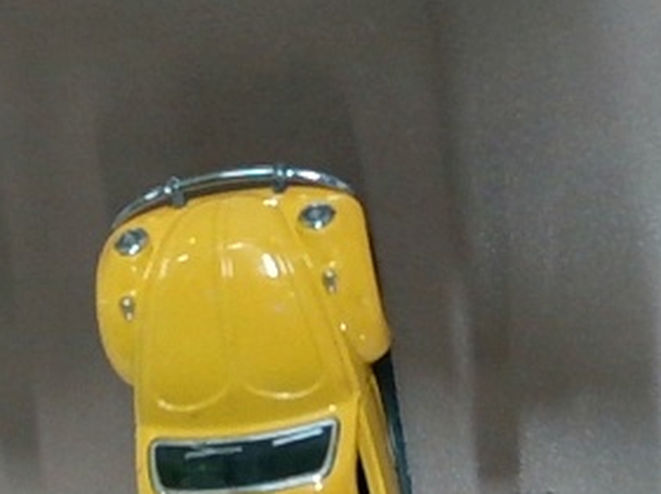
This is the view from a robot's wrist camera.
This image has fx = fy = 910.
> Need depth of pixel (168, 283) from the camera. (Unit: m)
0.131 metres
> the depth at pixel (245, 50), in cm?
15.4 centimetres
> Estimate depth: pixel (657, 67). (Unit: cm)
15.1 centimetres
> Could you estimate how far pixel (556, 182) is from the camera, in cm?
15.6 centimetres
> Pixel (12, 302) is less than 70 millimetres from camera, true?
no
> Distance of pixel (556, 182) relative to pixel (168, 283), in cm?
6.9 centimetres
